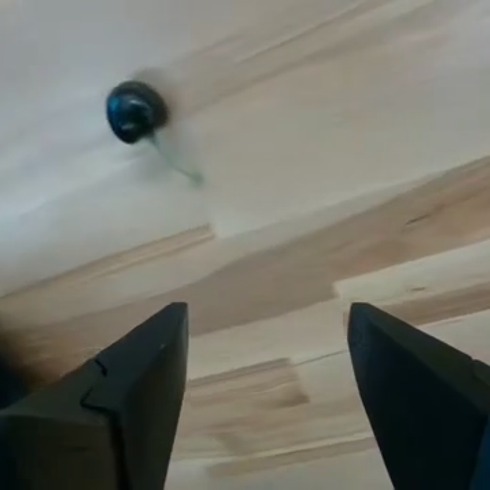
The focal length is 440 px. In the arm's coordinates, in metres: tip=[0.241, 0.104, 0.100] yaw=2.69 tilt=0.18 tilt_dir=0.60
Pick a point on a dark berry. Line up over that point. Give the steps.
Dark berry: at (134, 110)
Where the gripper would land: (280, 173)
Error right in the image ≈ -0.062 m
Error up in the image ≈ 0.032 m
Image right, in the arm's axes = (cos(yaw), sin(yaw)) = (cos(2.69), sin(2.69)) = (-0.900, 0.436)
Image up, in the arm's axes = (-sin(yaw), cos(yaw)) = (-0.436, -0.900)
Move = error right * image right + error up * image up = -0.062 * (-0.900, 0.436) + 0.032 * (-0.436, -0.900) = (0.042, -0.056) m
Goal = tip + move = (0.241, 0.104) + (0.042, -0.056) = (0.283, 0.048) m
Distance to move = sqrt(0.042^2 + (-0.056)^2) = 0.070 m
Lined up already (within 0.02 m)? 0.070 >= 0.02, so no
